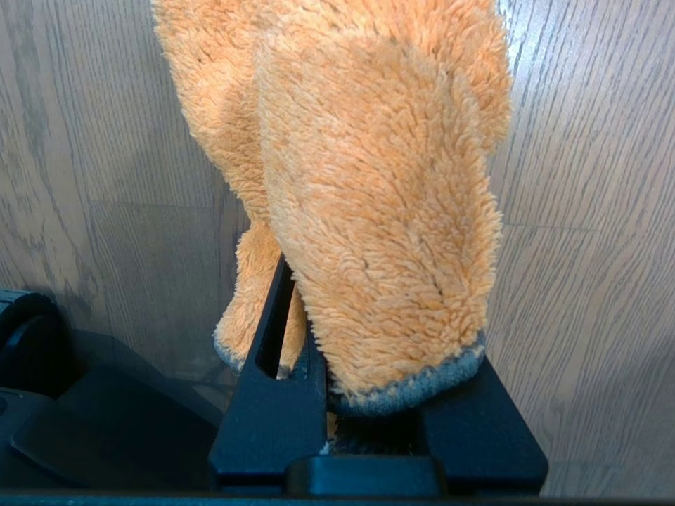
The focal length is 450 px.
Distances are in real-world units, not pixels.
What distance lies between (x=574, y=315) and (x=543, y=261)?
0.216ft

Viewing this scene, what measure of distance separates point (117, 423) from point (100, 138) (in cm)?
25.1

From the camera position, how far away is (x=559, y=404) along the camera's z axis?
0.499 m

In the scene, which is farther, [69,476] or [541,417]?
[541,417]

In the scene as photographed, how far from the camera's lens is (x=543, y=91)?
37.8cm

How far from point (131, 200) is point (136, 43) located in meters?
0.137

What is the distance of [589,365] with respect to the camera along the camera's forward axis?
475 mm

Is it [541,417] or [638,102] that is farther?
[541,417]

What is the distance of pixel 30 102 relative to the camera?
37.8 cm

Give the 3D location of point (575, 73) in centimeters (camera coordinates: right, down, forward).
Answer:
(18.9, -14.3, 37.2)

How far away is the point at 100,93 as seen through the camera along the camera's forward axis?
37.4cm

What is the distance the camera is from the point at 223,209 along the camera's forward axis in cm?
42.0

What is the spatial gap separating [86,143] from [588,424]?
1.919 feet

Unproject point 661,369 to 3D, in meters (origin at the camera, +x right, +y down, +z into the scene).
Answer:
(0.324, 0.117, 0.469)

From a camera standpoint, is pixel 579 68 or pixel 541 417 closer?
pixel 579 68

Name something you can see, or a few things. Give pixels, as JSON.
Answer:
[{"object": "cloth", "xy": [370, 210]}]

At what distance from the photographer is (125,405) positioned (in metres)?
0.417

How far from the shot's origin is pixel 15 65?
0.364 meters
